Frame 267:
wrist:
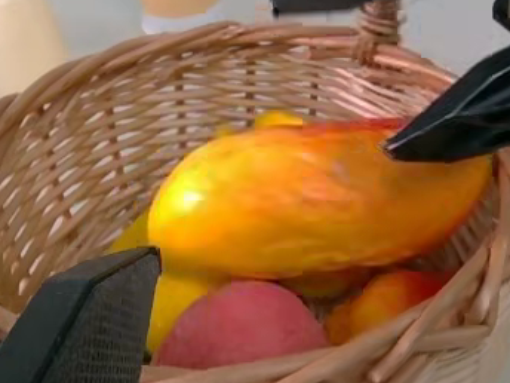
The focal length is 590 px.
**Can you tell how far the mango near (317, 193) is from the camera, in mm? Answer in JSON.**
{"estimate_mm": 181}

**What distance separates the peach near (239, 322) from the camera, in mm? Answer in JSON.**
{"estimate_mm": 181}

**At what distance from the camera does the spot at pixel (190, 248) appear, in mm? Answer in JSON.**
{"estimate_mm": 197}

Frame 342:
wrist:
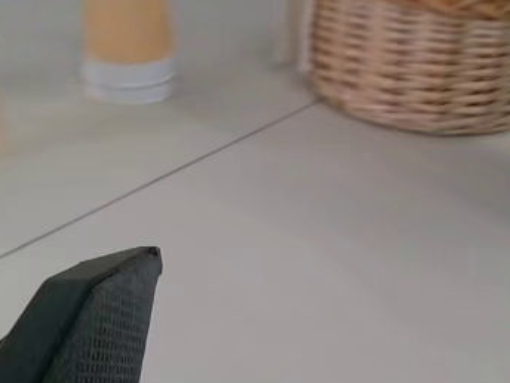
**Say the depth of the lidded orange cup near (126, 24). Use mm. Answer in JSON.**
{"estimate_mm": 431}

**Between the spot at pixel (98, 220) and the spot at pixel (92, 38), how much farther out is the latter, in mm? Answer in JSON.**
{"estimate_mm": 105}

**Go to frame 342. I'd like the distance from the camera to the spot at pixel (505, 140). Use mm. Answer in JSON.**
{"estimate_mm": 446}

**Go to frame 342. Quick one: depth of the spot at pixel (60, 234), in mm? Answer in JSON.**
{"estimate_mm": 320}

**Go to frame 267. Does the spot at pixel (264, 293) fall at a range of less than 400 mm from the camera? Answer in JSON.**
{"estimate": true}

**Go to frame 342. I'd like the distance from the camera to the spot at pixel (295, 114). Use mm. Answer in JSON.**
{"estimate_mm": 464}

